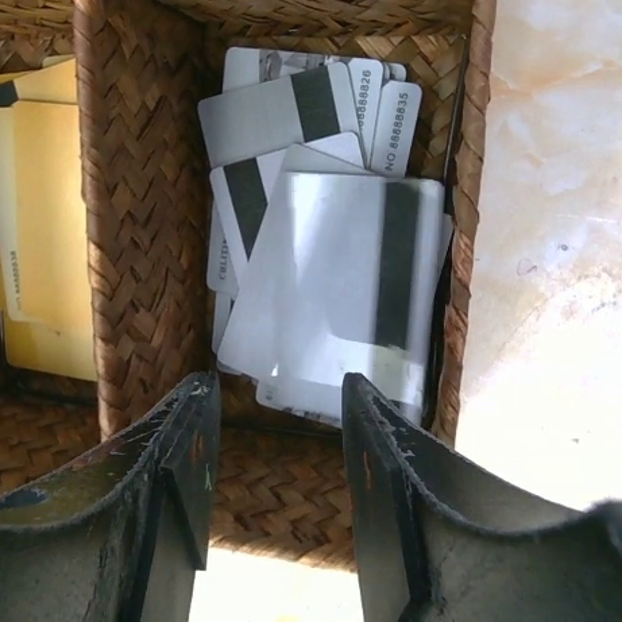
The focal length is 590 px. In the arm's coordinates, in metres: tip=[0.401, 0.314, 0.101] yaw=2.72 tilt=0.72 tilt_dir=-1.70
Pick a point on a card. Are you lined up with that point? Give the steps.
Card: at (293, 109)
Spot straight below the gripper: (323, 327)
Error right in the picture ≈ -0.010 m
Error up in the picture ≈ 0.074 m
Picture right, in the arm's axes = (cos(yaw), sin(yaw)) = (cos(2.72), sin(2.72)) = (-0.912, 0.409)
Picture up, in the arm's axes = (-sin(yaw), cos(yaw)) = (-0.409, -0.912)
Move = error right · picture right + error up · picture up = -0.010 · (-0.912, 0.409) + 0.074 · (-0.409, -0.912) = (-0.021, -0.072) m
Goal = tip + move = (0.401, 0.314) + (-0.021, -0.072) = (0.380, 0.242) m
Distance to move = √((-0.021)² + (-0.072)²) = 0.075 m
Lined up (within 0.02 m)? 0.075 ≥ 0.02, so no
